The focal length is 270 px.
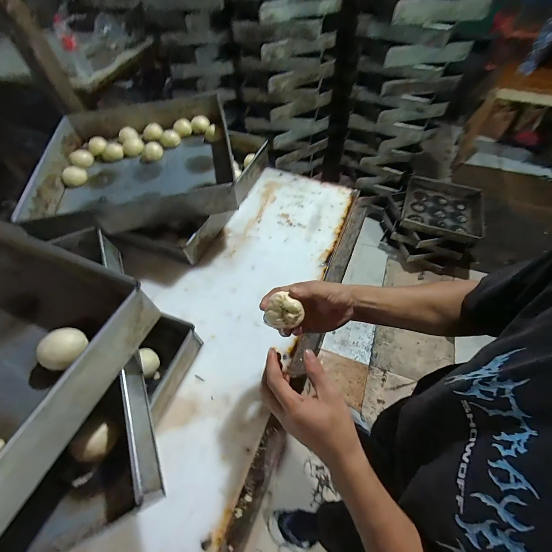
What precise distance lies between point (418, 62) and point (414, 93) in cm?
13.3

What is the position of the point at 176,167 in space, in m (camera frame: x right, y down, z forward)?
(-0.250, -0.276, 0.674)

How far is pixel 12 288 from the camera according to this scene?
0.40 meters

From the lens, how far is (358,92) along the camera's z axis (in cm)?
137.5

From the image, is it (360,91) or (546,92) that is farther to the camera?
(546,92)

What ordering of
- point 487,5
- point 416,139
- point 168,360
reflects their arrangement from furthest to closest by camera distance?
1. point 416,139
2. point 487,5
3. point 168,360

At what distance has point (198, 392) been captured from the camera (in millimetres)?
440

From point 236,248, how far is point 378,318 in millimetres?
347

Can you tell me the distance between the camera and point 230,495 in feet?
1.21

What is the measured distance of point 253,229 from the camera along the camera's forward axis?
637 mm

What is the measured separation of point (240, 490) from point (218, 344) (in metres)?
0.21

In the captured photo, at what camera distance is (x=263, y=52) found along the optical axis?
1.25m

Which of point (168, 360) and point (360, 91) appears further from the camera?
point (360, 91)

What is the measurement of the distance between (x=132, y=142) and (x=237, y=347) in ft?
2.08

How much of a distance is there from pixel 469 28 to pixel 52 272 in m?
1.85

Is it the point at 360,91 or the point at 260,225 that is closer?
the point at 260,225

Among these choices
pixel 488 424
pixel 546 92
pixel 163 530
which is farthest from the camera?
pixel 546 92

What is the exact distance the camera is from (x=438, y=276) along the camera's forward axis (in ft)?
5.68

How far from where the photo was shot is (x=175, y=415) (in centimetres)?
41.7

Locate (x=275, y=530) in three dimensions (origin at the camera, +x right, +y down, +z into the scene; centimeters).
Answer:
(0.0, 97.3, 104.6)

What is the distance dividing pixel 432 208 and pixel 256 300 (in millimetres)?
1604

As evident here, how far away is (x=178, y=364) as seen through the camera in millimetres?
435

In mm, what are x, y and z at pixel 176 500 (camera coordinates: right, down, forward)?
(-129, 293, 360)
